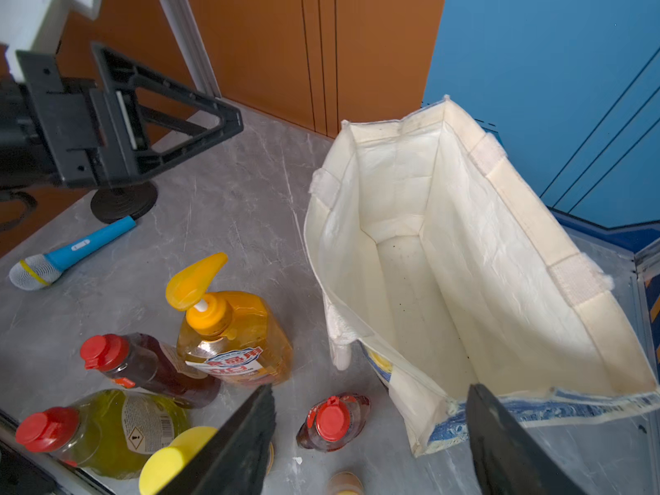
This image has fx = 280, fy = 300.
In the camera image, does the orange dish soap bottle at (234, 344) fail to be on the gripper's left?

no

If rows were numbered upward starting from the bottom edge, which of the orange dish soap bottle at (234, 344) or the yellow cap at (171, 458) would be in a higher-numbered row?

the orange dish soap bottle

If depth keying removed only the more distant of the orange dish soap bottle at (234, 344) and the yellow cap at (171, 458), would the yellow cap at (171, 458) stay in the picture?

yes

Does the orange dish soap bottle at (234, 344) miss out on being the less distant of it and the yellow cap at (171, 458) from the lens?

yes

